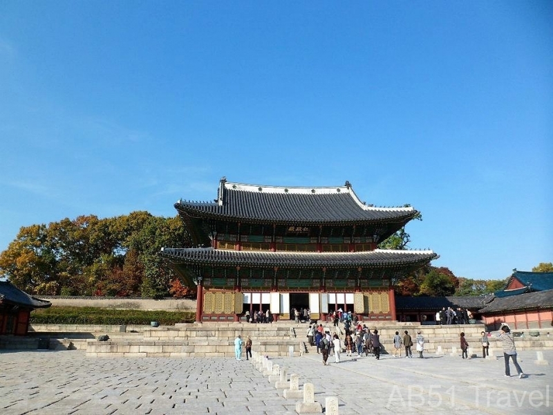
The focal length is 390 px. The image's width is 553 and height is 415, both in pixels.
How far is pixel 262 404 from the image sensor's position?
977 centimetres

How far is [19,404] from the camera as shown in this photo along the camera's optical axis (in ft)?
31.8

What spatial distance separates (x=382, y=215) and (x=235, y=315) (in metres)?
16.5

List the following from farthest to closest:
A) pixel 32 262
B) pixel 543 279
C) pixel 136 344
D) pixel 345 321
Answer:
pixel 32 262, pixel 543 279, pixel 345 321, pixel 136 344

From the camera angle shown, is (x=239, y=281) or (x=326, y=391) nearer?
(x=326, y=391)

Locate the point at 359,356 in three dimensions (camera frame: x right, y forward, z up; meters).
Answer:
(4.70, 22.38, -8.47)

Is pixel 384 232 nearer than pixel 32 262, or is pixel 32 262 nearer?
pixel 384 232

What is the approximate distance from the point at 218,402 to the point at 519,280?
4726 cm

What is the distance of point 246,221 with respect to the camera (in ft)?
118

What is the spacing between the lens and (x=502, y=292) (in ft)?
152

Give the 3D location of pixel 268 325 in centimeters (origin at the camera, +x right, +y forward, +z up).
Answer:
(-62, 3064, -918)

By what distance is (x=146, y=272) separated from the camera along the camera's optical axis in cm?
5806

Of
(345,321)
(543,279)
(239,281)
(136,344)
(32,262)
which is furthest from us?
(32,262)

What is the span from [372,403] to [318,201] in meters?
35.4

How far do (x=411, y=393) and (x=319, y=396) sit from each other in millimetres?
2512

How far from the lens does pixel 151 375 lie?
15281mm

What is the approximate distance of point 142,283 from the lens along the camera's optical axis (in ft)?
198

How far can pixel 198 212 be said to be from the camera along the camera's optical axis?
114ft

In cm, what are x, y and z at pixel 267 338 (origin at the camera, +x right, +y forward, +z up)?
(-65, 2756, -918)

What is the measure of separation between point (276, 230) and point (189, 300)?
2156 centimetres

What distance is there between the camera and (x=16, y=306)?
3117 cm

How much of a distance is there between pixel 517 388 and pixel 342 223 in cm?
2653

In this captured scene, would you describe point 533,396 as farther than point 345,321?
No
